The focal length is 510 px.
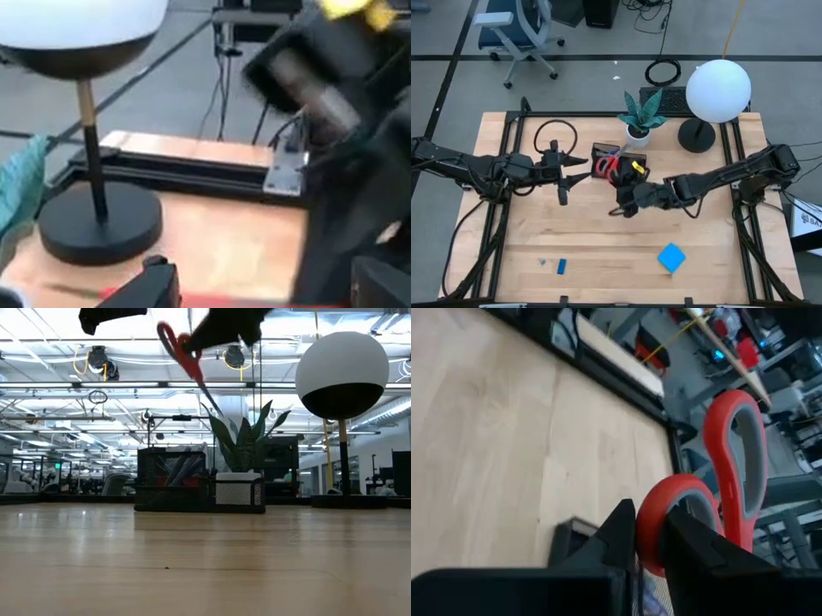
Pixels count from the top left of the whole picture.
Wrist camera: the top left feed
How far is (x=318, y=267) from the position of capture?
196mm

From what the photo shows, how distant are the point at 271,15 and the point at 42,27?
75.7 centimetres

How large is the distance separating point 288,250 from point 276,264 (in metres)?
0.033

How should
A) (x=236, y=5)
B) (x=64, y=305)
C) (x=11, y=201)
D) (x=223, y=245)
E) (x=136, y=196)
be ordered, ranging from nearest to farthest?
(x=11, y=201) → (x=64, y=305) → (x=223, y=245) → (x=136, y=196) → (x=236, y=5)

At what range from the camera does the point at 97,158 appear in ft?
1.980

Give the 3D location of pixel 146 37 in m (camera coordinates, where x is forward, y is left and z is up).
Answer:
(0.509, 0.058, 0.113)

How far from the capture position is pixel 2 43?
0.479 m

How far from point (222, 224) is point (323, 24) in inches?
19.08

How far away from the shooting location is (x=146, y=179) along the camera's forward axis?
73.6 centimetres

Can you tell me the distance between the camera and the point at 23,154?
1.294ft

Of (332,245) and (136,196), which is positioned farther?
(136,196)

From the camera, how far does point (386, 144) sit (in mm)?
191

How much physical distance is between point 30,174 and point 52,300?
0.198m

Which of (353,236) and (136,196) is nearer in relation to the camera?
(353,236)

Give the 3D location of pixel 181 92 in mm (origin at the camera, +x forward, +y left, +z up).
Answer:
(3621, 169, 425)

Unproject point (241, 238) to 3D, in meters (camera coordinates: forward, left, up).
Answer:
(0.626, -0.044, -0.106)

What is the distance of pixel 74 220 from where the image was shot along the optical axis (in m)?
0.622

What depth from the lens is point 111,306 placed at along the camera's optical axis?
0.080 metres

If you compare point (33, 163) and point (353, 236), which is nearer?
point (353, 236)

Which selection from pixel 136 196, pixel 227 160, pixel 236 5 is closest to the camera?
pixel 136 196

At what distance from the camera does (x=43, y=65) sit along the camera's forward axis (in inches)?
19.27

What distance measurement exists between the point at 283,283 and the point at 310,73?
15.24 inches

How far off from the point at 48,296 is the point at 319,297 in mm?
423
